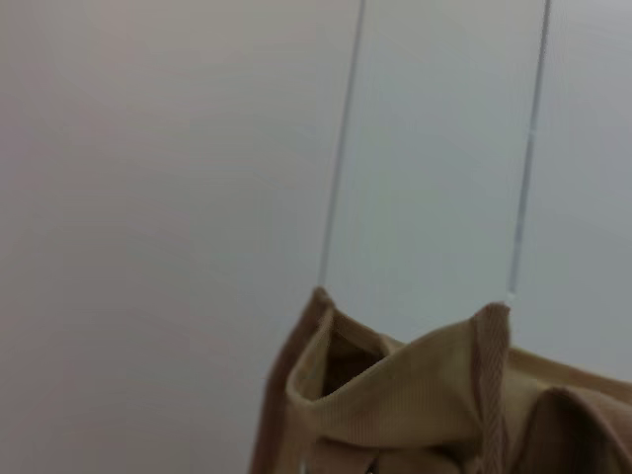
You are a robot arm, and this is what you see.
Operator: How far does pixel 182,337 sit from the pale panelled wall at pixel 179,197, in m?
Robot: Close to 0.094 m.
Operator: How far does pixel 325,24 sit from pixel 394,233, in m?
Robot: Close to 0.201 m.
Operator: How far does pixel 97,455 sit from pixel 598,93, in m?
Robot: Close to 0.688 m.
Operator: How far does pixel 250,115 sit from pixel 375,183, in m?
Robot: Close to 0.158 m.
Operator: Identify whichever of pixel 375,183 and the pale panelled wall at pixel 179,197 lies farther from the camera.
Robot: The farther one is pixel 375,183.
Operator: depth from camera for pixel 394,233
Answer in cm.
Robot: The depth is 57.6 cm.
